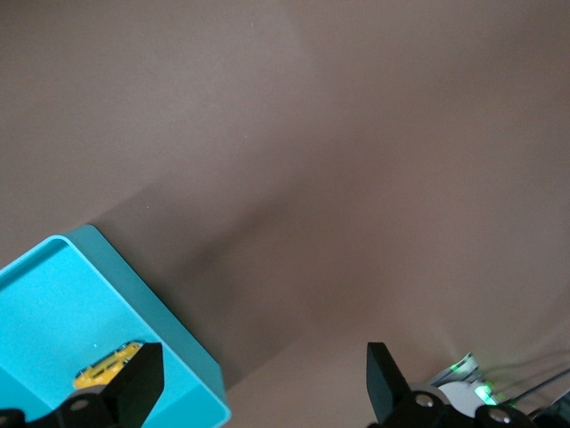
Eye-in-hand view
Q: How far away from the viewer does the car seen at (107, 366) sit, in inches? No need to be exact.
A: approximately 19 in
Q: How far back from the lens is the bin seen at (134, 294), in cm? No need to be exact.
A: approximately 43 cm
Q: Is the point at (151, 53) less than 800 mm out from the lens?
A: yes
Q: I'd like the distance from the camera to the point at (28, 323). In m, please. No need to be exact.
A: approximately 0.47 m
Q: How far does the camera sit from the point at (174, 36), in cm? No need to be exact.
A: approximately 43 cm
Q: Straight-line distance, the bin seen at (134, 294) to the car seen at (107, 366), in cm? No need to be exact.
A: approximately 14 cm
